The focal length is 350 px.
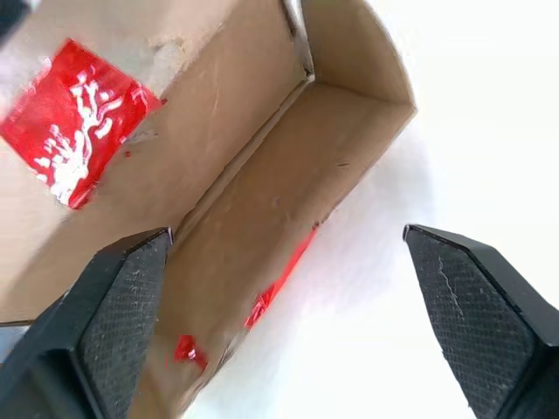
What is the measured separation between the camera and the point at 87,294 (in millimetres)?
63

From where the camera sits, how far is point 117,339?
0.066 metres

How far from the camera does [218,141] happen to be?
14.6 centimetres

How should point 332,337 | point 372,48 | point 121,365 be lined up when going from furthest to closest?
point 332,337 → point 372,48 → point 121,365

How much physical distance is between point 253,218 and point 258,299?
0.109 feet

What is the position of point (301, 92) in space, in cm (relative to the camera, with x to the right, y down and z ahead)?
(1.3, -5.5, 16.1)

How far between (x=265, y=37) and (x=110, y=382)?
0.388 feet

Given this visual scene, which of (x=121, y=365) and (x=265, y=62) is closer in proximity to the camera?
(x=121, y=365)

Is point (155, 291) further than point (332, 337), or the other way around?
point (332, 337)

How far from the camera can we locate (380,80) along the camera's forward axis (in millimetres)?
123

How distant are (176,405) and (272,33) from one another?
5.46 inches

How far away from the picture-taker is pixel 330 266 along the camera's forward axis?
0.166 meters

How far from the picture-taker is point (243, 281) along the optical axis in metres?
0.125

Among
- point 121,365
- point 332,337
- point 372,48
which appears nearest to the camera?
point 121,365

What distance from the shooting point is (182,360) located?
0.407 ft

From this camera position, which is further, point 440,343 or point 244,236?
point 244,236

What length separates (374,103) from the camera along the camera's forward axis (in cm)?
12.9

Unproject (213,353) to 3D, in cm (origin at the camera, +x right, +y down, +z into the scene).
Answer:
(-2.1, 5.0, 12.0)

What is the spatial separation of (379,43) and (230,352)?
0.379 feet

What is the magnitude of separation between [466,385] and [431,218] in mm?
87

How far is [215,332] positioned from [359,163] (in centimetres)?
7.9

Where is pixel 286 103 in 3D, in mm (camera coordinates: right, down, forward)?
(6, -49, 161)

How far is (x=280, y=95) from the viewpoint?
15.6cm
